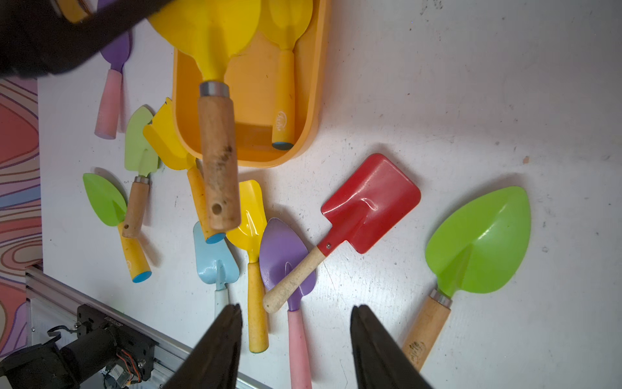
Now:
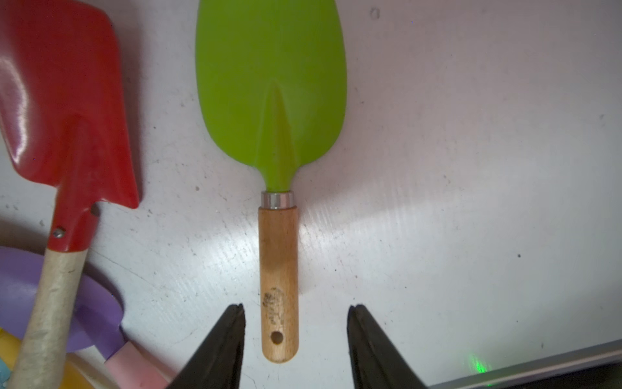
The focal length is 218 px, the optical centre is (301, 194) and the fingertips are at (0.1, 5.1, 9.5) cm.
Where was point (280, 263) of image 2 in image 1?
[432, 333]
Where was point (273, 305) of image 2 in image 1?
[417, 350]
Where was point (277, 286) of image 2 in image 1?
[424, 343]
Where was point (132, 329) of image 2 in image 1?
[305, 303]
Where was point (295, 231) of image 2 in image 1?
[445, 321]
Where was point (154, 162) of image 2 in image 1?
[383, 240]
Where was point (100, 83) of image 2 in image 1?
[390, 203]
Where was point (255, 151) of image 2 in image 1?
[441, 267]
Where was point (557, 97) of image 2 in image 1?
out of view
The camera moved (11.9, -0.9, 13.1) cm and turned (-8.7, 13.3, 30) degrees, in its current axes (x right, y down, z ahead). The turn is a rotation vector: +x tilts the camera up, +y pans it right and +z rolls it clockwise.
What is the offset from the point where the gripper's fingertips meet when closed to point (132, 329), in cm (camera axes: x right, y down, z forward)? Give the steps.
In image 1: (305, 303)
Lens distortion: small
Without the rotation = (305, 303) rotated by (8.7, -13.3, -30) degrees = (300, 262)
Disparity in x = 300 − 132 = 168 px
Pixels from centre = 300 − 301 = -1 px
Depth = (focal length × move right − pixels from centre × move ahead) / disparity = (218 × 11.9 − (-1) × 13.1) / 168 = (2594.2 − (-13.1)) / 168 = 2607.3 / 168 = 15.5 cm
Right of the camera ≈ -12.0 cm
Down from the camera ≈ 9.0 cm
Offset = (right, down, depth) − fingertips = (-12.0, 9.0, 15.5) − (0.1, 5.1, 9.5) = (-12.1, 3.9, 6.0) cm
Would closing now pinch that exact spot? no
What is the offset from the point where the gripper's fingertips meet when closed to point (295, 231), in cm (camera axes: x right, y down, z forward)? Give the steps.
In image 1: (445, 321)
Lens distortion: small
Without the rotation = (445, 321) rotated by (8.7, -13.3, -30) degrees = (406, 208)
Disparity in x = 406 − 295 = 111 px
Pixels from centre = 406 − 301 = 105 px
Depth = (focal length × move right − pixels from centre × move ahead) / disparity = (218 × 11.9 − 105 × 13.1) / 111 = (2594.2 − 1375.5) / 111 = 1218.7 / 111 = 11.0 cm
Right of the camera ≈ -0.3 cm
Down from the camera ≈ 1.7 cm
Offset = (right, down, depth) − fingertips = (-0.3, 1.7, 11.0) − (0.1, 5.1, 9.5) = (-0.4, -3.4, 1.5) cm
Would closing now pinch that exact spot? no
